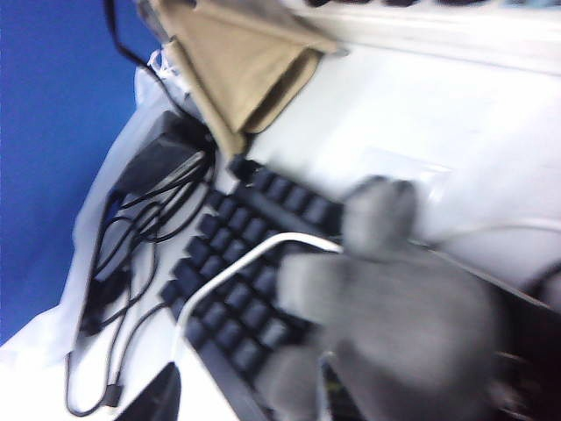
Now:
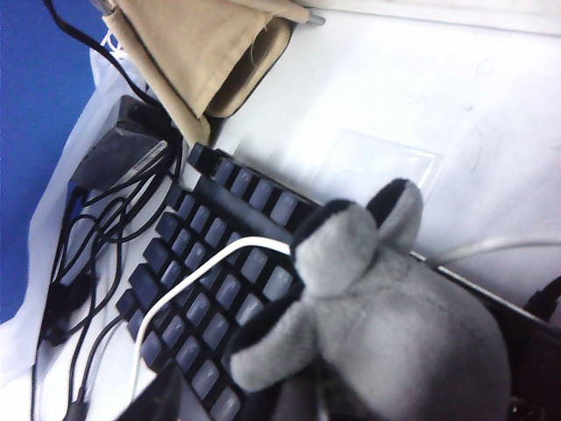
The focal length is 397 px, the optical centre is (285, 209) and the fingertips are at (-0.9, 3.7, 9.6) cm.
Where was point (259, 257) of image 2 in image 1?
[293, 249]
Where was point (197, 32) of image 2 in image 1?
[240, 59]
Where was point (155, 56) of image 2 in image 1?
[202, 79]
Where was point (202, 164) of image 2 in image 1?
[240, 172]
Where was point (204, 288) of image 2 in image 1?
[243, 277]
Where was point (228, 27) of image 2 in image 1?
[266, 56]
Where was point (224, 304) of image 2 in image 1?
[261, 291]
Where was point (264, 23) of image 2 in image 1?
[296, 53]
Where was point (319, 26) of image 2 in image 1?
[344, 57]
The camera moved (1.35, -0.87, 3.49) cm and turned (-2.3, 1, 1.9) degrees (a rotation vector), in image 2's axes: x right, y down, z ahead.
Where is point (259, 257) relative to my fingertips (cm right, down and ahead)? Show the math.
In image 1: (293, 249)
Lens distortion: small
With the camera's turn undone = (293, 249) rotated by (2.3, -1, -1.9) degrees = (287, 233)
Disparity in x = 287 - 259 = 28 px
Pixels from centre = 287 - 285 = 2 px
Depth = (focal length * move right - pixels from centre * move ahead) / disparity = (397 * 1.35 - 2 * 3.49) / 28 = (535.95 - 6.98) / 28 = 528.97 / 28 = 18.9 cm
Right of the camera = (x - centre x) * depth / focal length = (259 - 285) * 18.9 / 397 = -1.2 cm
Down from the camera = (y - centre y) * depth / focal length = (257 - 209) * 18.9 / 397 = 2.3 cm
From the fingertips = (right, down, depth) - fingertips = (-1.2, 2.3, 18.9) - (-0.9, 3.7, 9.6) = (-0.3, -1.4, 9.3) cm
Between the fingers? no
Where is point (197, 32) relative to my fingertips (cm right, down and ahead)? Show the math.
In image 1: (240, 59)
Lens distortion: small
With the camera's turn undone = (240, 59) rotated by (2.3, -1, -1.9) degrees = (227, 42)
Disparity in x = 227 - 197 = 30 px
Pixels from centre = 227 - 285 = -58 px
Depth = (focal length * move right - pixels from centre * move ahead) / disparity = (397 * 1.35 - (-58) * 3.49) / 30 = (535.95 - (-202.42)) / 30 = 738.37 / 30 = 24.6 cm
Right of the camera: about -5.4 cm
Down from the camera: about -10.8 cm
From the fingertips = (right, down, depth) - fingertips = (-5.4, -10.8, 24.6) - (-0.9, 3.7, 9.6) = (-4.5, -14.5, 15.0) cm
Between the fingers? no
